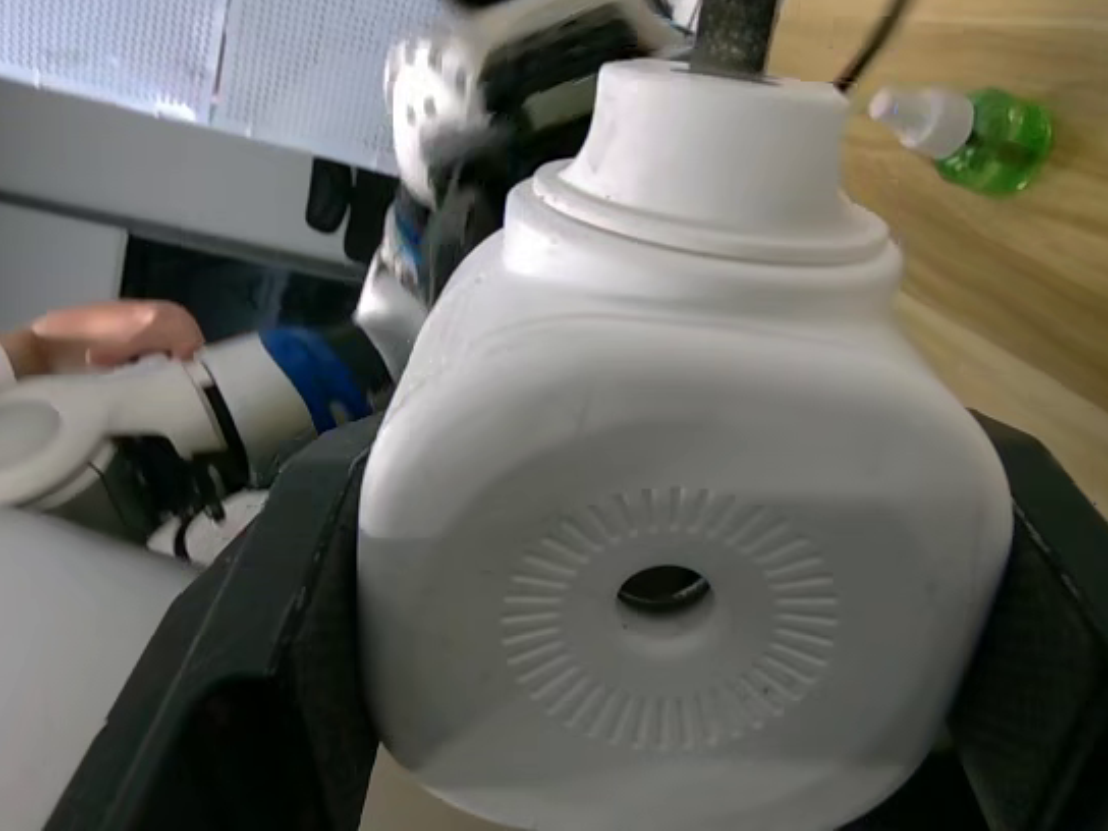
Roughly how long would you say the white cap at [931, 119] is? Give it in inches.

1.6

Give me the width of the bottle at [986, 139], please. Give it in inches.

1.5

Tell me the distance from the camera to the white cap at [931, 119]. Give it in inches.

13.3

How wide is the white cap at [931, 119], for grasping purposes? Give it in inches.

1.1

